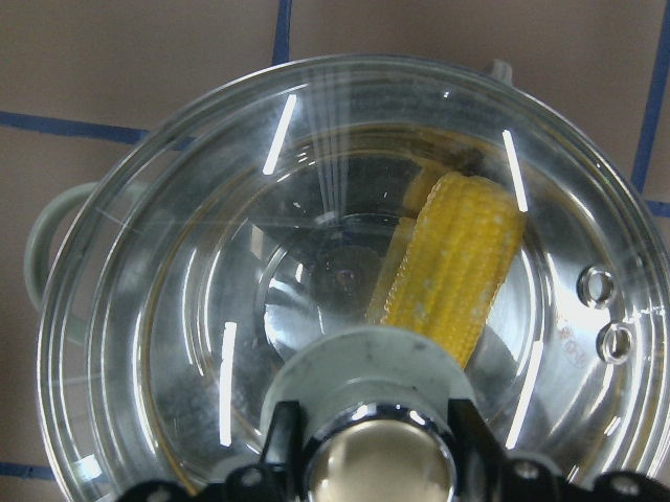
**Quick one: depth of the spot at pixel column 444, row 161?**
Approx. 8.8 inches.

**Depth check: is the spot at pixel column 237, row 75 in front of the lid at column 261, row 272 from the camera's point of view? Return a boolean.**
False

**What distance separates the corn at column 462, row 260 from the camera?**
Approx. 8.9 inches.

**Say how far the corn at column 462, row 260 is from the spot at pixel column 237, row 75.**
Approx. 7.2 inches.

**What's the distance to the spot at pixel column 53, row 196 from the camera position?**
Approx. 12.2 inches.

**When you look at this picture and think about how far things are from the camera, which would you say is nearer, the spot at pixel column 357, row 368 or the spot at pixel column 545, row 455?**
The spot at pixel column 357, row 368.

